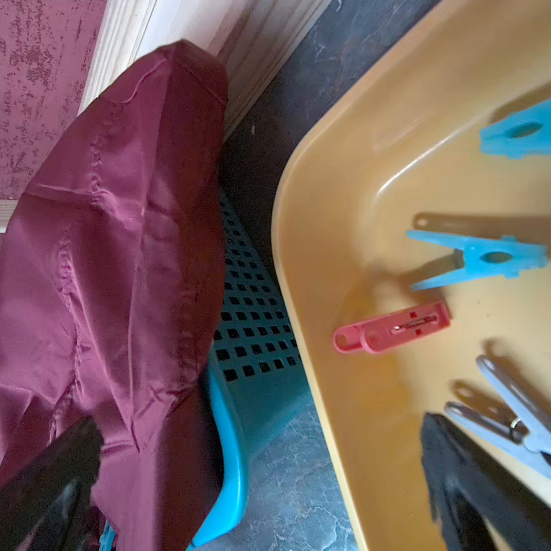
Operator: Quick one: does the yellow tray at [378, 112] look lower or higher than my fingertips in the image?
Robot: Higher.
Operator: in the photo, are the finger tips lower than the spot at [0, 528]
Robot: No.
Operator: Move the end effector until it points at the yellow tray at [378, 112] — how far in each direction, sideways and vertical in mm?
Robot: Right by 51 mm, up by 72 mm.
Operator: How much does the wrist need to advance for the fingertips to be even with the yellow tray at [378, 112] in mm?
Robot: 88 mm.
